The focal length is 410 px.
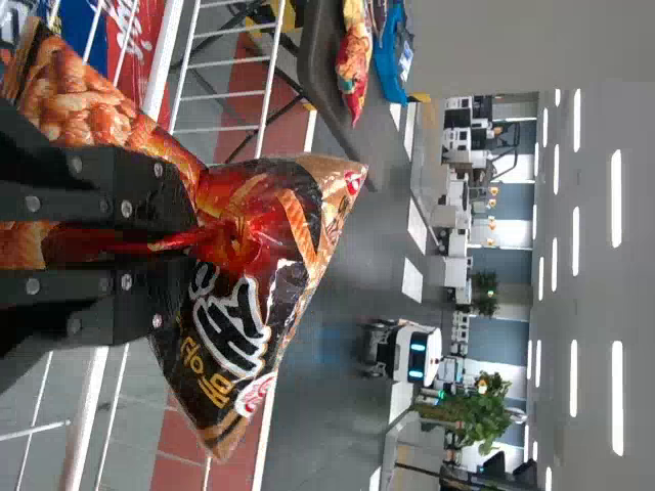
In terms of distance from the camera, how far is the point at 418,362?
3.833 m

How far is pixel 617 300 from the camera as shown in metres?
4.256

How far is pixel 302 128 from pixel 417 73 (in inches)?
33.84

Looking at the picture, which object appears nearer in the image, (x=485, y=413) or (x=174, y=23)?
(x=174, y=23)

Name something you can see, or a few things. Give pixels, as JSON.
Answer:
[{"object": "bag", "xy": [297, 230]}]

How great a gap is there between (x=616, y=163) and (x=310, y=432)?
4.427 m

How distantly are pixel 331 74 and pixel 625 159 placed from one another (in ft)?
15.324

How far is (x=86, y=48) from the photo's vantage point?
0.882 feet

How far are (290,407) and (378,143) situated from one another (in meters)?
1.946

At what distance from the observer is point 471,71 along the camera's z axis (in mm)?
1966

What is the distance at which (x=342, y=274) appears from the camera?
3.444m

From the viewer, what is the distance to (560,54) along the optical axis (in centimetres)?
177.1

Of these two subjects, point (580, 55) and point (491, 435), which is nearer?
point (580, 55)

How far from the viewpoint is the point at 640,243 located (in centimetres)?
390.2

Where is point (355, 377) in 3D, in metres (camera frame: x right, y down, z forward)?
(0.225, 1.295, 3.858)

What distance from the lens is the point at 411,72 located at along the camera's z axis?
6.737 ft

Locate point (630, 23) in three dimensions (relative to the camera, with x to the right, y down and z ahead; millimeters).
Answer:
(1165, -862, 1562)
